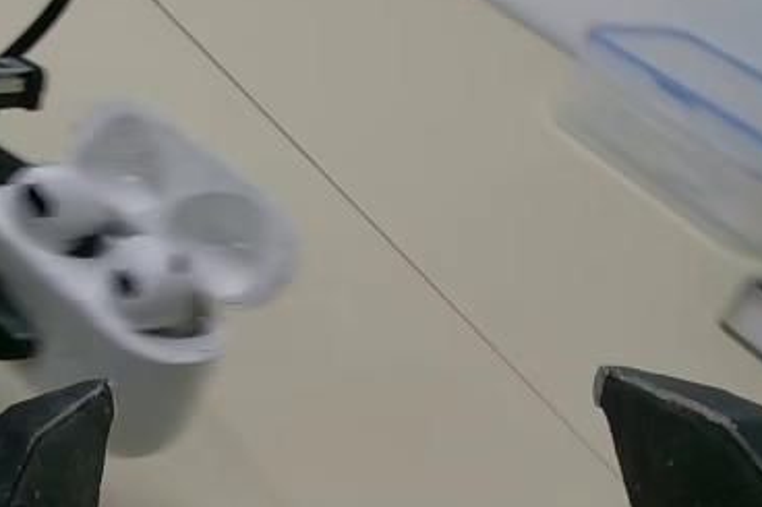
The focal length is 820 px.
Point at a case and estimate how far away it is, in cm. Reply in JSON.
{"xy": [116, 307], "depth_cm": 12.6}
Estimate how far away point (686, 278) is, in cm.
50.1
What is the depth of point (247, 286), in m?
0.130
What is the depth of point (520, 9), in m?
0.829
